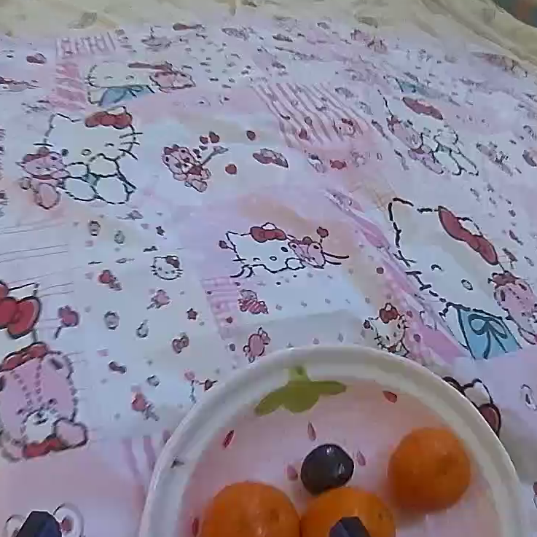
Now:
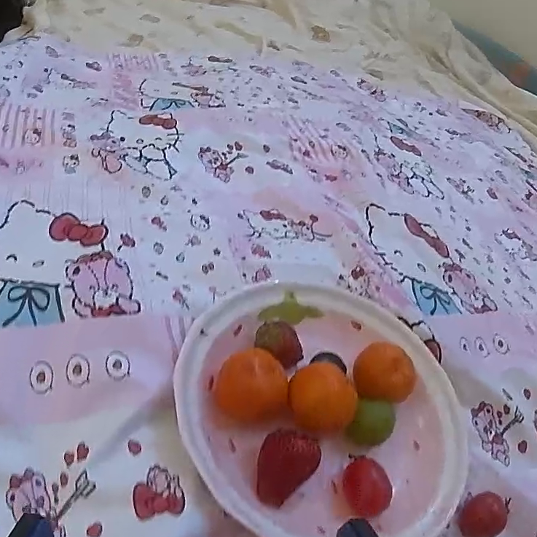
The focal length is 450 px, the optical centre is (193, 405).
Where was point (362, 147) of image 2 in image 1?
[371, 117]
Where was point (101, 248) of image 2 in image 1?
[32, 338]
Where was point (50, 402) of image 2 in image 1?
out of view
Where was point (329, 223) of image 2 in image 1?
[344, 237]
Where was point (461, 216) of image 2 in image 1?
[502, 197]
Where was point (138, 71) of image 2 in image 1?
[90, 55]
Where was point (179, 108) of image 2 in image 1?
[135, 97]
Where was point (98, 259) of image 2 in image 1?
[27, 359]
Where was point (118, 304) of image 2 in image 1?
[57, 433]
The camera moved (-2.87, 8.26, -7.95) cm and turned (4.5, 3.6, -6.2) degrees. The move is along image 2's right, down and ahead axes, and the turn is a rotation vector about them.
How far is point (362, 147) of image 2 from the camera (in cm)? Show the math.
Same point in image 1: (371, 117)
Lens distortion: too large to triangulate
Depth by eye ≈ 44.0 cm
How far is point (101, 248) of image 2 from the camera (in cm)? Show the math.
Same point in image 1: (32, 338)
Lens distortion: too large to triangulate
Depth by eye ≈ 29.8 cm
